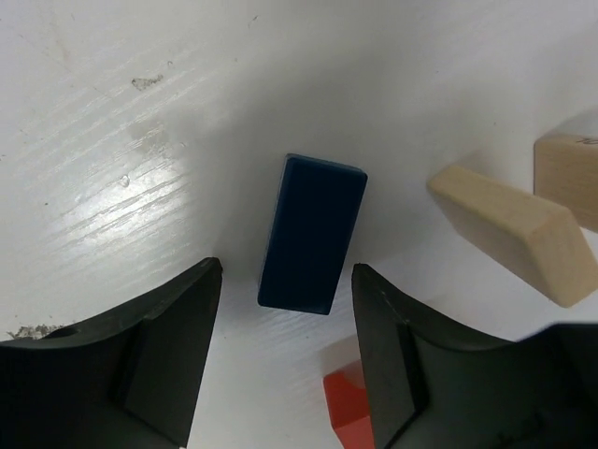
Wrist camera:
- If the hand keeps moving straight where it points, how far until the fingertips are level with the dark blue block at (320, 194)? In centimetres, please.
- 1.2 cm
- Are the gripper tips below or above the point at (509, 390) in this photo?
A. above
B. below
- A
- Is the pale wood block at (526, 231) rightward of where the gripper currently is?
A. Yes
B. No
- A
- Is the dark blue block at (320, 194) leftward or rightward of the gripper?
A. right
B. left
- A
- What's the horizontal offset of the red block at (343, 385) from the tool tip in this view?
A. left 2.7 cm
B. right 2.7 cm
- B
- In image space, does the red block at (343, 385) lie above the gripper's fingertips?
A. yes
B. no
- B
